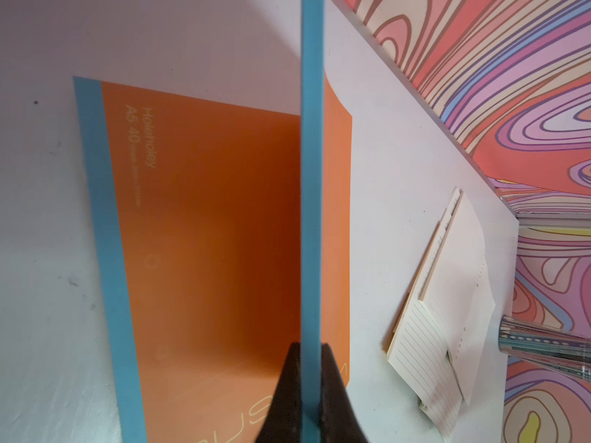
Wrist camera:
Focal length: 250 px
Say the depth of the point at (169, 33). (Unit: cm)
About 14.3 cm.
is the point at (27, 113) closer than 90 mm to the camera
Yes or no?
No.
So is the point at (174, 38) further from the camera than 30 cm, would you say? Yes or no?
No.
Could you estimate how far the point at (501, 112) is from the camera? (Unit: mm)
About 353 mm.
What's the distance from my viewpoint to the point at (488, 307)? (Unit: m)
About 0.490 m.
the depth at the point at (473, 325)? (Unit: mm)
About 430 mm.
